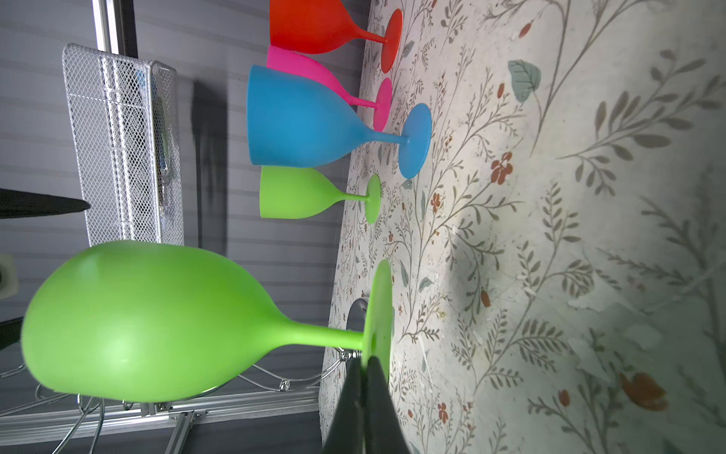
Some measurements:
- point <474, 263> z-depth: 18.1 centimeters
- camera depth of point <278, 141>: 21.9 centimeters
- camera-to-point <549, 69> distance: 13.7 centimeters
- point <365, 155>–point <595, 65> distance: 37.6 centimeters
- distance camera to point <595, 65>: 11.5 centimeters
